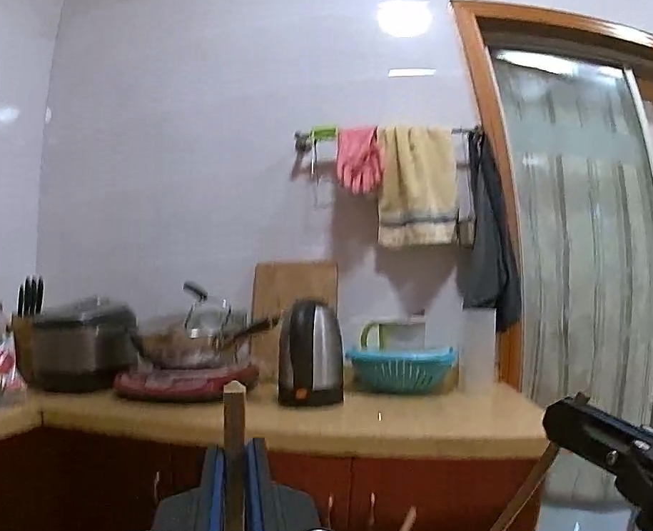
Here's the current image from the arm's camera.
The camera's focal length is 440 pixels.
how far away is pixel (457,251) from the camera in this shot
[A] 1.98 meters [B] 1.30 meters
[B]
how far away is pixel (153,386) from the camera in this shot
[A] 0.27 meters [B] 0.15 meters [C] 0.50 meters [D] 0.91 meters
[D]
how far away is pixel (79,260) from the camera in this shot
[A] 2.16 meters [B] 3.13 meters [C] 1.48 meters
[C]
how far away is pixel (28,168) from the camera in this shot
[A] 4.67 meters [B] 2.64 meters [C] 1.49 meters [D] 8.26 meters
[C]
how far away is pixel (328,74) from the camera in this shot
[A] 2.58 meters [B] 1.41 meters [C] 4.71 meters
[B]
